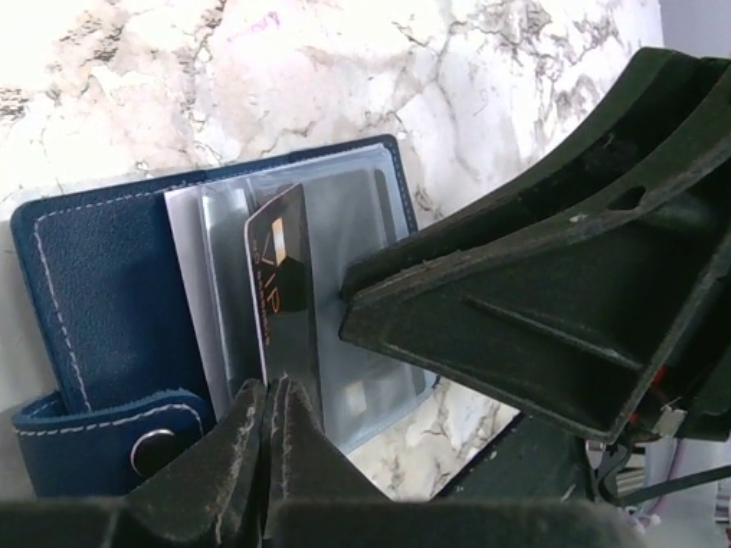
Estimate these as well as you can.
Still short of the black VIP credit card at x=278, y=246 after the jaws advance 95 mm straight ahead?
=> no
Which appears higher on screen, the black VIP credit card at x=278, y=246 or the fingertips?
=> the black VIP credit card at x=278, y=246
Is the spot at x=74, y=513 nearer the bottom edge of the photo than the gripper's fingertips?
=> yes
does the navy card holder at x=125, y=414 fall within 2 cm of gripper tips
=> no
